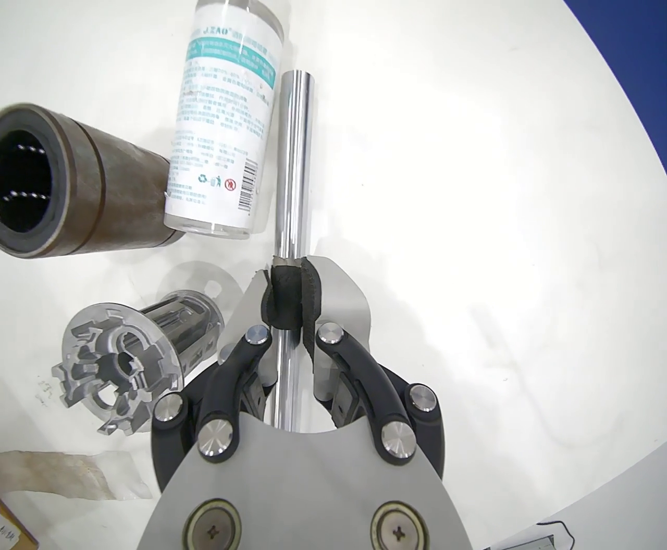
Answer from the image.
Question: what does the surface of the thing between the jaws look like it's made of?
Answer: Polished metal, probably steel or chrome plated

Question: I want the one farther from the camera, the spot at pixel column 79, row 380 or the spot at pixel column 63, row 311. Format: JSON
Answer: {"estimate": "spot at pixel column 63, row 311"}

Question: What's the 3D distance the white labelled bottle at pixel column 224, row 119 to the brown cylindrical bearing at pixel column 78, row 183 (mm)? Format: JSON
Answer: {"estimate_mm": 57}

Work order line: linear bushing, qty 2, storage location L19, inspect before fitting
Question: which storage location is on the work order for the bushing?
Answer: L19

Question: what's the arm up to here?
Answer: Gripping or picking up a rod

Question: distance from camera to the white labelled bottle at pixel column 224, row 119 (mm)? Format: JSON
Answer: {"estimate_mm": 103}

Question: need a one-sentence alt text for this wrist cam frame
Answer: A robot gripper closes around a shiny rod on a white table, beside a labelled bottle and two cylindrical parts.

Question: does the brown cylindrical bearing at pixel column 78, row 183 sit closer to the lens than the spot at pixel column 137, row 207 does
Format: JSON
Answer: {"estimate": true}

